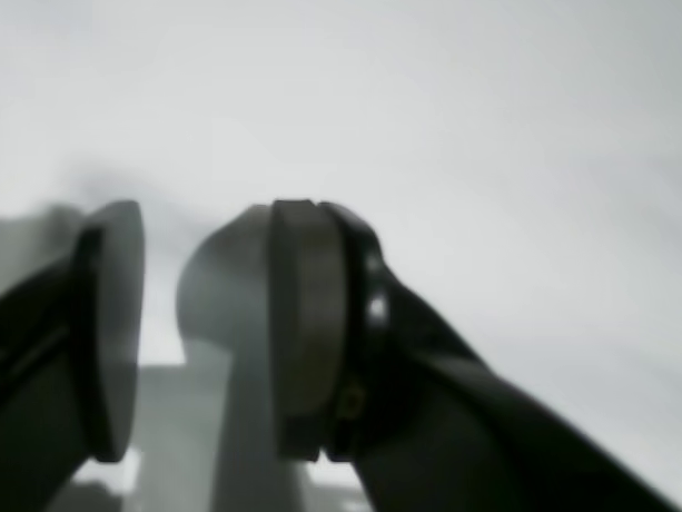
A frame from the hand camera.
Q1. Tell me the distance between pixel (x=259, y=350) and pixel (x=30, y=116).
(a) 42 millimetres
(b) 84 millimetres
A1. (b) 84 millimetres

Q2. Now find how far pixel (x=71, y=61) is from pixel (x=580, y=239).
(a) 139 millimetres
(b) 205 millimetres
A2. (a) 139 millimetres

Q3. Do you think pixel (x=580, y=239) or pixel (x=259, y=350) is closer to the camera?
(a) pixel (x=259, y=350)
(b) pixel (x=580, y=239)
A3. (a) pixel (x=259, y=350)

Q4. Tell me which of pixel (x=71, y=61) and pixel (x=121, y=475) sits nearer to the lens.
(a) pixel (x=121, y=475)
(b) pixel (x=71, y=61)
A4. (a) pixel (x=121, y=475)

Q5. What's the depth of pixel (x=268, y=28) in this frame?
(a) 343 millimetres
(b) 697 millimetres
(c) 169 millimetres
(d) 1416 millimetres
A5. (c) 169 millimetres

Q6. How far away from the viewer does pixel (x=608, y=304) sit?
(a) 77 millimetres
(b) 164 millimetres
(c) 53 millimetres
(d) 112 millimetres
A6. (b) 164 millimetres

